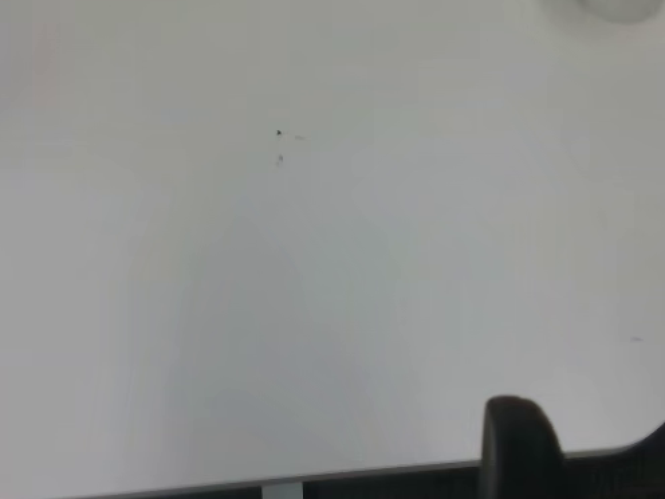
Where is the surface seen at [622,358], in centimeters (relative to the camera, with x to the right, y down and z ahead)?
(17.2, 6.5, 48.6)

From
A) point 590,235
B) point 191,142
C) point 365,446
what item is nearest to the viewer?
point 365,446

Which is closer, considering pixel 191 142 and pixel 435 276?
pixel 435 276

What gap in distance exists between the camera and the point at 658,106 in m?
0.56

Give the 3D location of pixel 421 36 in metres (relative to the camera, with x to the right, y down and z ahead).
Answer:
(0.065, -0.155, 0.604)

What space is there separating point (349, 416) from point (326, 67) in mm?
258

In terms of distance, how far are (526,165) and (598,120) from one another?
6.2 centimetres

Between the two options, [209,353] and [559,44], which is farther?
[559,44]

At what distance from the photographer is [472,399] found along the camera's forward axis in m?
0.48

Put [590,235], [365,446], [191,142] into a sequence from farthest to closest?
[191,142], [590,235], [365,446]

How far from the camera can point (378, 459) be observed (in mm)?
469

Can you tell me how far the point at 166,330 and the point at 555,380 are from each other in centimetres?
23.9

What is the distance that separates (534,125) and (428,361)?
0.19 m

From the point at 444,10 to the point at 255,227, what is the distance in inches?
8.72

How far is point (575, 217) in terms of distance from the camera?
1.738 ft

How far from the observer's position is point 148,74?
1.986ft

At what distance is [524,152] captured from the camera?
0.56 m

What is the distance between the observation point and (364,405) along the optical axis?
0.48 m

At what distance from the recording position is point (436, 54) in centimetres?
59.6

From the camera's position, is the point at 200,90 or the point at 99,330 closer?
the point at 99,330

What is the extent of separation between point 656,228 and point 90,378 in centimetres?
36.5

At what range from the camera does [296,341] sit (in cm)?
50.5

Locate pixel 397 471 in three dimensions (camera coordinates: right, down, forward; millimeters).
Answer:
(37, 128, 470)
